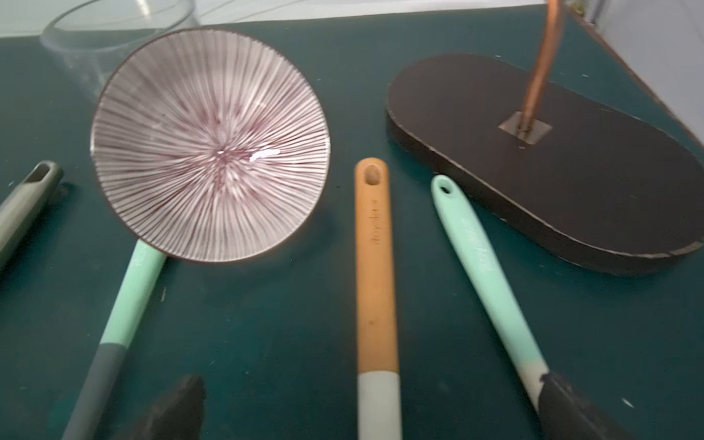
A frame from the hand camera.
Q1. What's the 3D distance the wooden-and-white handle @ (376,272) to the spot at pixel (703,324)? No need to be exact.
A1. 161 millimetres

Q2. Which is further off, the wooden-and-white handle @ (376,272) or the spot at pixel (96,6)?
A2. the spot at pixel (96,6)

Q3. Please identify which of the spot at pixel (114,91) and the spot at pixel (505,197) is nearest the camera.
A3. the spot at pixel (114,91)

